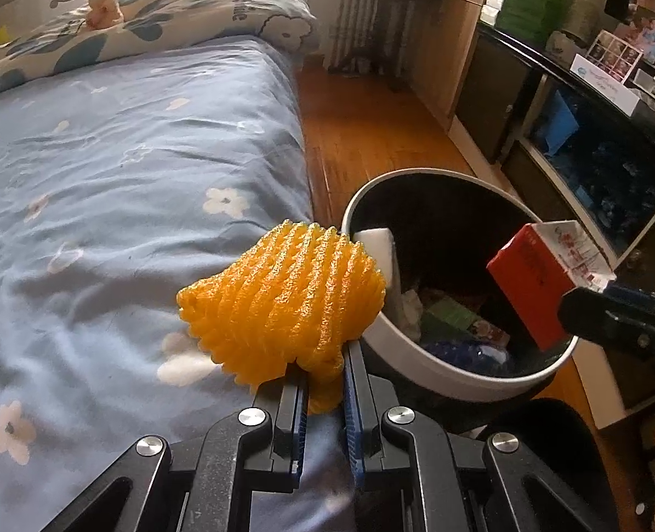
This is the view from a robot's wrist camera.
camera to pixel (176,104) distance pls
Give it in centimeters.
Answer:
about 39.8 centimeters
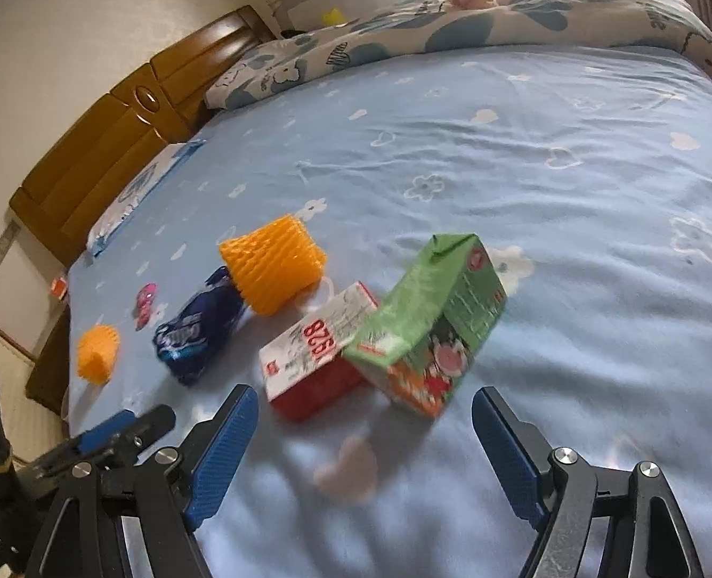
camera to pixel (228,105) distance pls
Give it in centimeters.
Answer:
about 122.0 centimeters
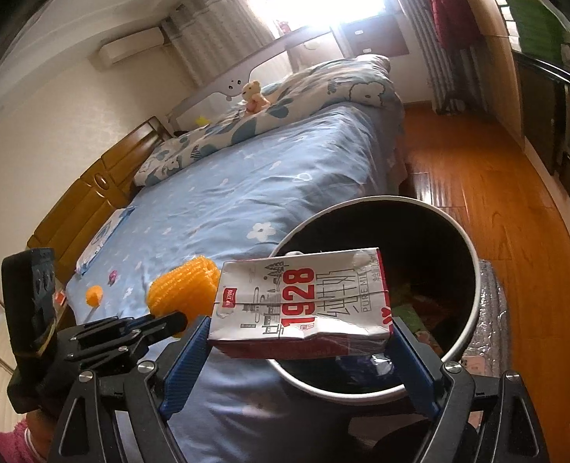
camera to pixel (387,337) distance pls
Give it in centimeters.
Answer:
about 8.8 centimeters
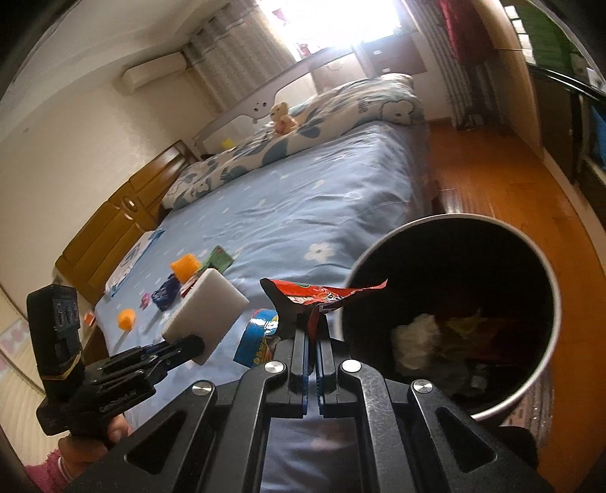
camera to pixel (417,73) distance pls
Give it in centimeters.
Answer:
about 138.2 centimeters
